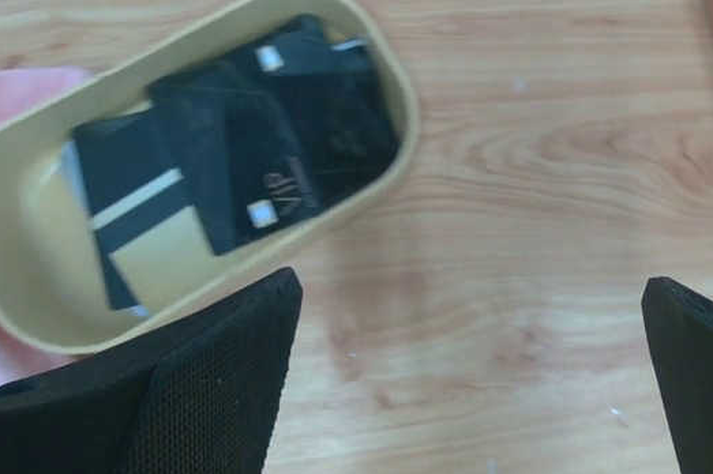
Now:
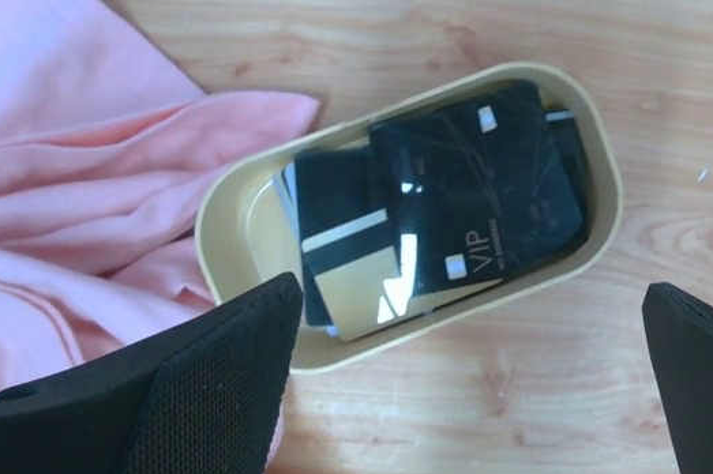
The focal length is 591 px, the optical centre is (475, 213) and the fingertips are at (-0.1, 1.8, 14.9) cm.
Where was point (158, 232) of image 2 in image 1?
out of view
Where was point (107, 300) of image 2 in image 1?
out of view
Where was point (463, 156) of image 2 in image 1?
[249, 98]
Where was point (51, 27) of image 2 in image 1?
out of view
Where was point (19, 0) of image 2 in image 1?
out of view
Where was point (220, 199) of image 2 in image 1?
out of view
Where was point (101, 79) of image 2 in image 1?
out of view
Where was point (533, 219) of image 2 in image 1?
[338, 151]
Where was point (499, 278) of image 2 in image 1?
[312, 216]
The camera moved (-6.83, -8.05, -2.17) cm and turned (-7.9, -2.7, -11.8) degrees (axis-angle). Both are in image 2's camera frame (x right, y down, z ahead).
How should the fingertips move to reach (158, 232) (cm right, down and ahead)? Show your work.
Same point in image 1: out of view, so can't triangulate
Depth by eye ≈ 26.6 cm
Right of the camera = (x − centre x) × depth ÷ focal length = (158 − 475) × 26.6 ÷ 591 = -14.3 cm
Down from the camera = (y − centre y) × depth ÷ focal length = (232 − 213) × 26.6 ÷ 591 = 0.9 cm
Offset = (right, down, depth) − fingertips = (-14.3, 0.9, 26.6) − (-0.1, 1.8, 14.9) = (-14.2, -0.9, 11.7) cm
Between the fingers? no
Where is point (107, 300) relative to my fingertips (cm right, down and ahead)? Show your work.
Same point in image 1: out of view, so can't triangulate
Depth by eye ≈ 24.3 cm
Right of the camera ≈ -15.3 cm
Down from the camera ≈ 3.6 cm
Offset = (right, down, depth) − fingertips = (-15.3, 3.6, 24.3) − (-0.1, 1.8, 14.9) = (-15.2, 1.8, 9.4) cm
Between the fingers? no
